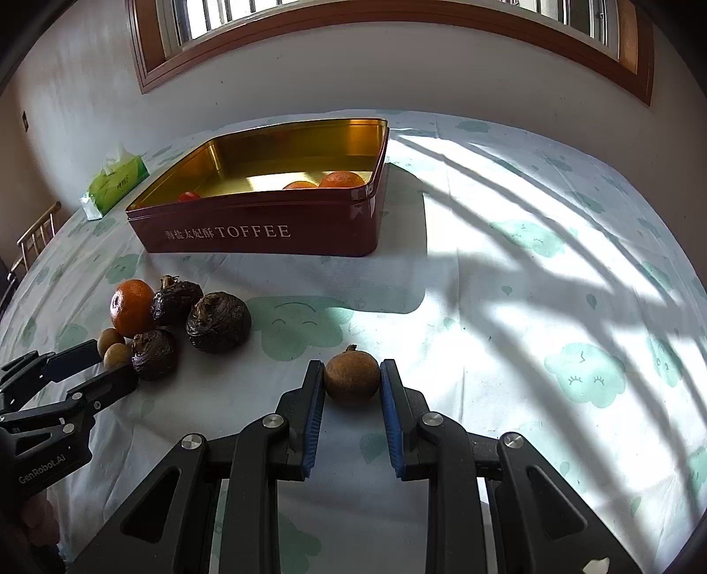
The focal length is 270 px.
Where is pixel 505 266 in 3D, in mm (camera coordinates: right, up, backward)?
(107, 23, -167)

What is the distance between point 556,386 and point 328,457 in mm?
122

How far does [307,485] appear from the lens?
0.096m

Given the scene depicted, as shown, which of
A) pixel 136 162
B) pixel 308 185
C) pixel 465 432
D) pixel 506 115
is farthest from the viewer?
pixel 506 115

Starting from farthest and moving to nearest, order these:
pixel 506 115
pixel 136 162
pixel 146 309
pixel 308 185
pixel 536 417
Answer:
pixel 506 115 > pixel 136 162 > pixel 308 185 > pixel 146 309 > pixel 536 417

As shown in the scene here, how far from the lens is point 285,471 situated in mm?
64

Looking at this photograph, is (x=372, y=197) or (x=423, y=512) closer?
(x=423, y=512)

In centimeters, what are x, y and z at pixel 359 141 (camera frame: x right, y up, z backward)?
(0.8, 18.1, -27.5)

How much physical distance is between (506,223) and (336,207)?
14.7 centimetres

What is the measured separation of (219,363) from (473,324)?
143 millimetres

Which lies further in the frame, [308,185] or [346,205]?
[308,185]

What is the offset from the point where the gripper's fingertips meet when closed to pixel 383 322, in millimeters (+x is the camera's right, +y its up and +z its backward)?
(16, 24, -18)

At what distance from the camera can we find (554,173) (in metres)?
0.273

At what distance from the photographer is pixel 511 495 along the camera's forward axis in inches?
1.82

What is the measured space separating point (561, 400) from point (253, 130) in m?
0.390

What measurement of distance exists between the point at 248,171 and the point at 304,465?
326 mm

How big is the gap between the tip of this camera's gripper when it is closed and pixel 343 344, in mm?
18

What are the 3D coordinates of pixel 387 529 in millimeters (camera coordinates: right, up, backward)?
(15, -95, -82)

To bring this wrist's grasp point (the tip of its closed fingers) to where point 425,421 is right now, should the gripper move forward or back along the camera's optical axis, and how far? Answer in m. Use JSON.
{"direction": "back", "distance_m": 0.053}

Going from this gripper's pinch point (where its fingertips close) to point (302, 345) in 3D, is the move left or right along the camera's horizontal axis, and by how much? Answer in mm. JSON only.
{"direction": "left", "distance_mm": 28}

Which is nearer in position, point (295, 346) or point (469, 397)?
point (469, 397)

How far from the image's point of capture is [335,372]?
0.357 ft

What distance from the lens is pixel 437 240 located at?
0.612 feet

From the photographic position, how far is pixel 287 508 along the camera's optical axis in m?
0.089

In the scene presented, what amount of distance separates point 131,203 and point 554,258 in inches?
15.02

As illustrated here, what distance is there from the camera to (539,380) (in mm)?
115

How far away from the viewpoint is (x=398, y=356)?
13.3 centimetres
